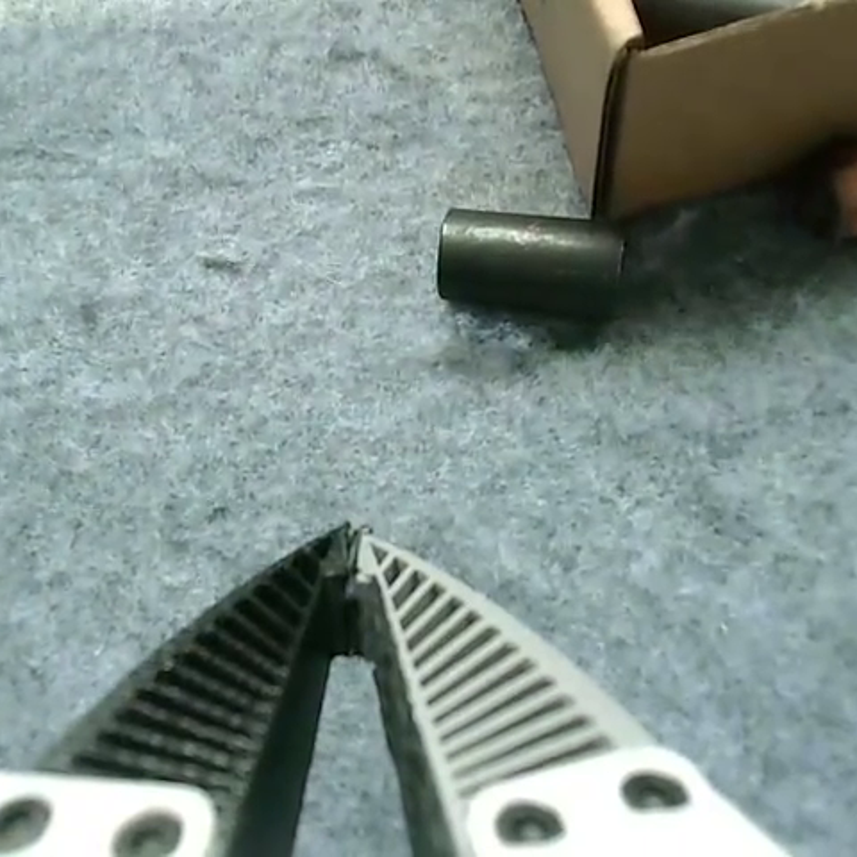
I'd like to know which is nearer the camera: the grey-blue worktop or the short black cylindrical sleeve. short black cylindrical sleeve
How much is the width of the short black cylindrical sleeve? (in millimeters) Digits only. 17
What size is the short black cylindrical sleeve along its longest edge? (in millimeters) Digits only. 34
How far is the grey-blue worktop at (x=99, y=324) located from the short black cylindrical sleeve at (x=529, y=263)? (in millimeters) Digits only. 96
